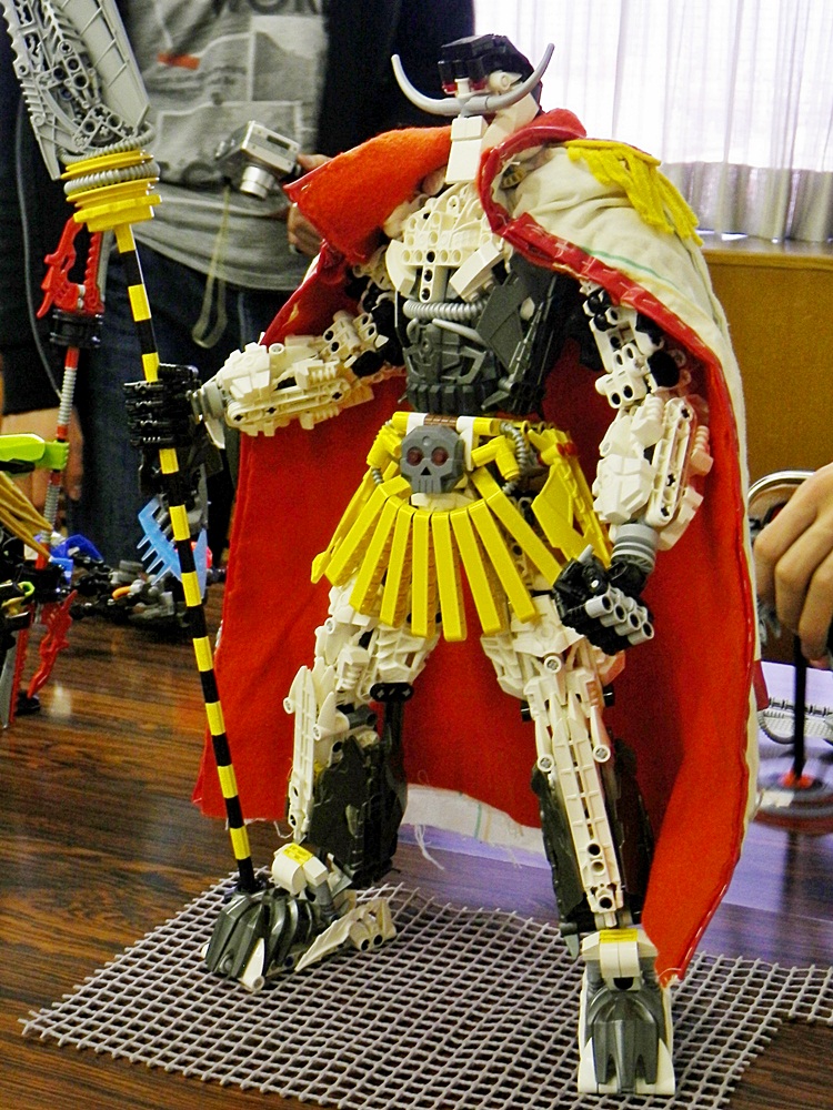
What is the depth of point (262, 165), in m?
1.691
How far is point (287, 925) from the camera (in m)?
0.749
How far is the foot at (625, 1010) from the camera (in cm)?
69.9
